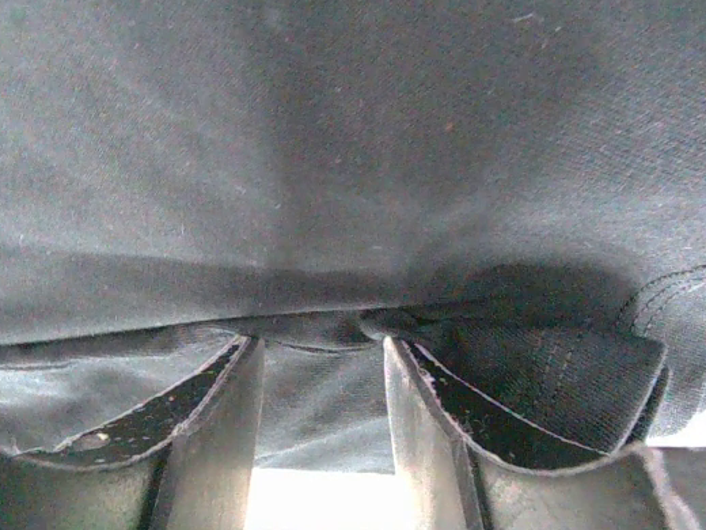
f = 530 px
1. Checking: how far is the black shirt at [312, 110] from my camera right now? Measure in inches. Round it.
4
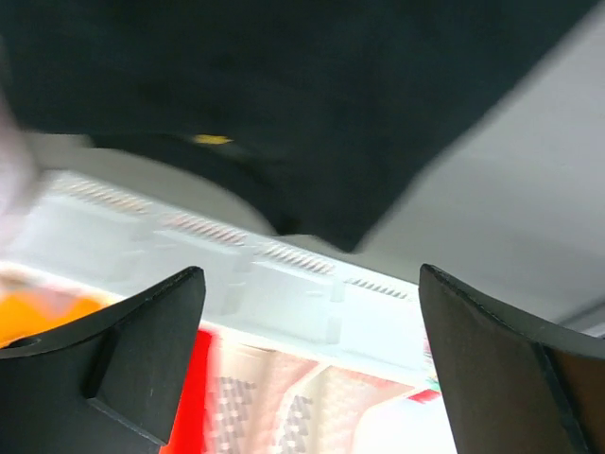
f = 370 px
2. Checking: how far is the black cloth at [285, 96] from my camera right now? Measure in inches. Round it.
7
